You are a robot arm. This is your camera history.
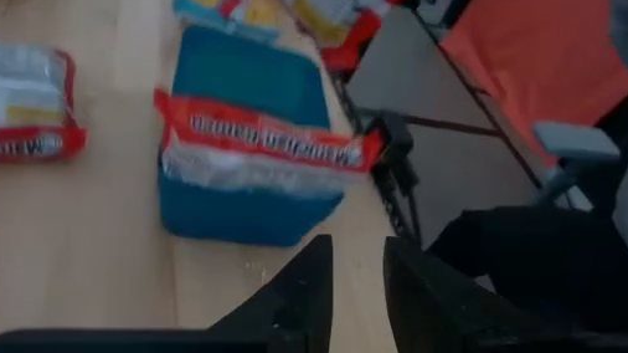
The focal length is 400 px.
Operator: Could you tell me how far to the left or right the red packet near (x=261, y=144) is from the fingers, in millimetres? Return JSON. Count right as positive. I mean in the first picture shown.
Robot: {"right_mm": -48}
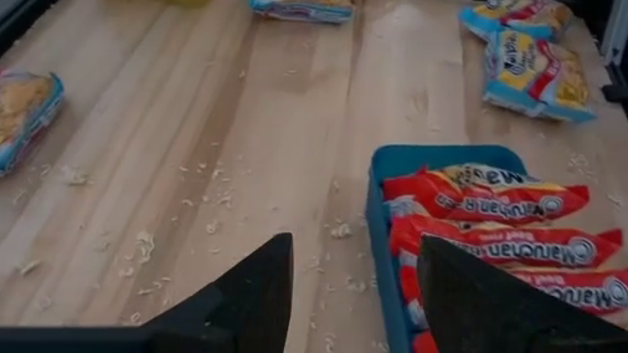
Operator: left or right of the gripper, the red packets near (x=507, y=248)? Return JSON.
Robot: {"value": "right"}
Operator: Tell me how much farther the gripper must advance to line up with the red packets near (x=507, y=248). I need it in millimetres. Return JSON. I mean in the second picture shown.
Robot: {"value_mm": 115}
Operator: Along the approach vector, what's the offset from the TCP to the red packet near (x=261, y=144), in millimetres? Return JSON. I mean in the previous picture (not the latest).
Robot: {"value_mm": 138}
